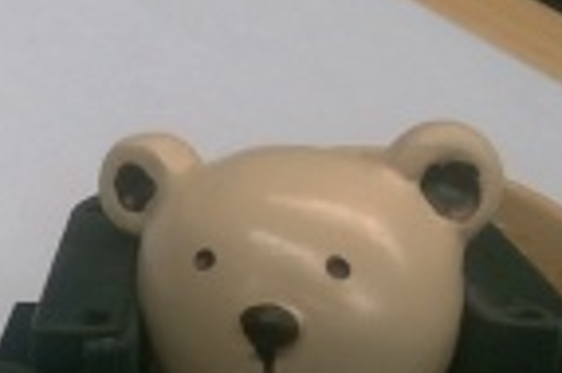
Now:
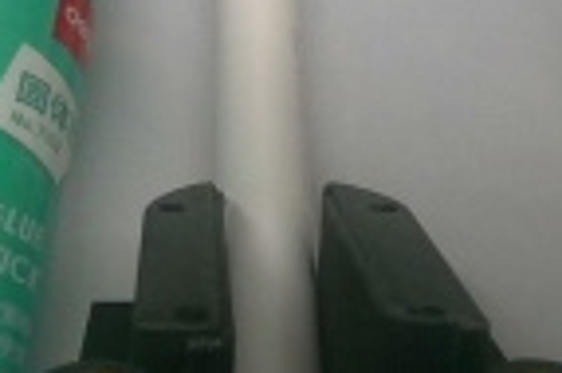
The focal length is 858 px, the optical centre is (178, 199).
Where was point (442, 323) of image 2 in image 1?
on the gripper
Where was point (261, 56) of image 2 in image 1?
out of view
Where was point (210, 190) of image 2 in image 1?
out of view
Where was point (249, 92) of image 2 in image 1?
out of view
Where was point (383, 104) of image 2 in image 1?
out of view
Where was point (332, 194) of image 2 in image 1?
out of view
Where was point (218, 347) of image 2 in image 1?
on the gripper
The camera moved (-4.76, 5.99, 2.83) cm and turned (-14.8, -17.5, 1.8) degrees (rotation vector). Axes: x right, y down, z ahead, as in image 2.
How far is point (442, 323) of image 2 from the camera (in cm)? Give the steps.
Match in image 1: it moves with the camera, so can't triangulate
Depth ~ 6.9 cm
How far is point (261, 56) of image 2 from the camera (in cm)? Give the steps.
Match in image 1: out of view, so can't triangulate
Depth ~ 10.5 cm
